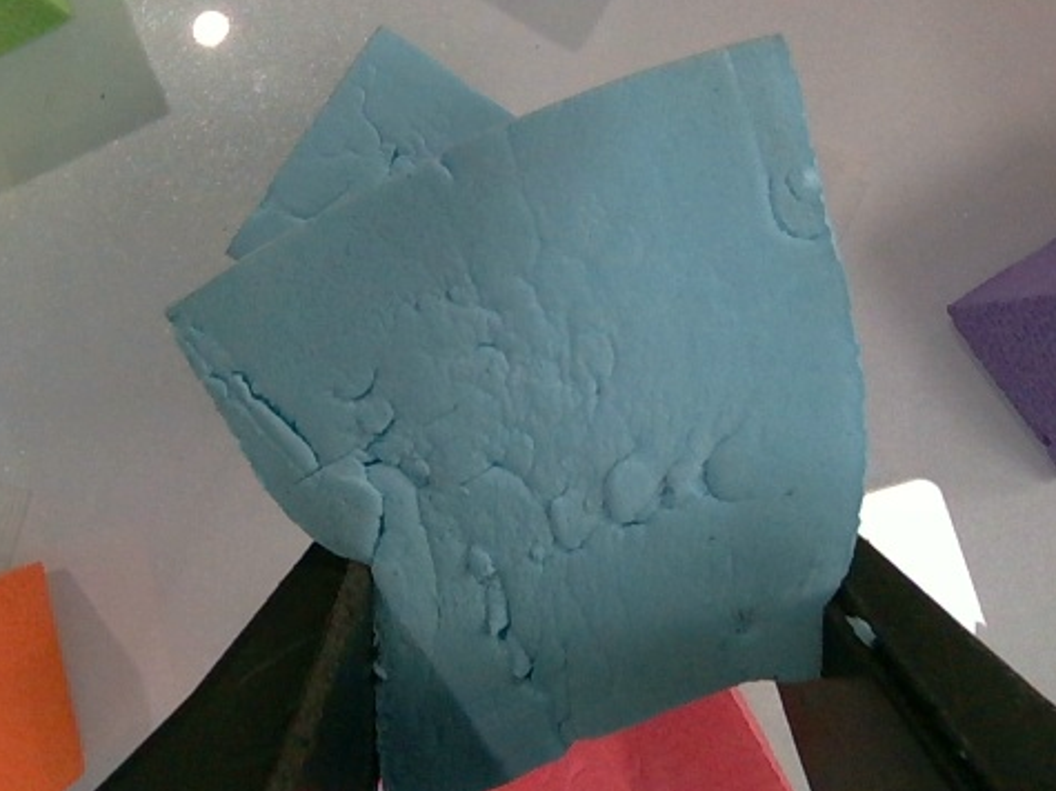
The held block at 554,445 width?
55 mm
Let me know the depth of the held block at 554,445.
83 mm
